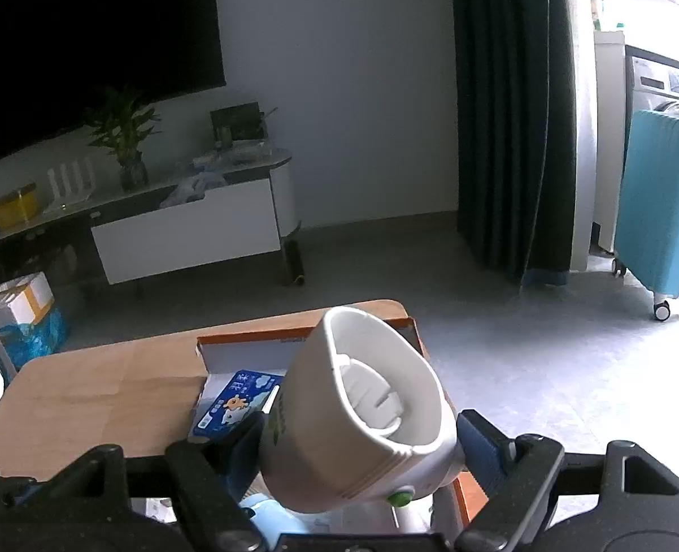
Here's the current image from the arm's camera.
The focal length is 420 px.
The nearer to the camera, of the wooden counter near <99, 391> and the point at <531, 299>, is the wooden counter near <99, 391>.
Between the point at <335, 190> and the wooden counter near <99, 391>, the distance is 136.0 cm.
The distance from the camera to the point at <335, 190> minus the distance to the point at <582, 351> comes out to 71.7 cm.
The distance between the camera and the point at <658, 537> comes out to 4.1 cm.
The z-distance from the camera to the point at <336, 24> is 136.8 cm.
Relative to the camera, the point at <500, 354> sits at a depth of 100.2 cm.
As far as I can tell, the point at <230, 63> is 139.8 cm from the camera.
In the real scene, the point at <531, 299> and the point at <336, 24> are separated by 119.4 cm, point to point.
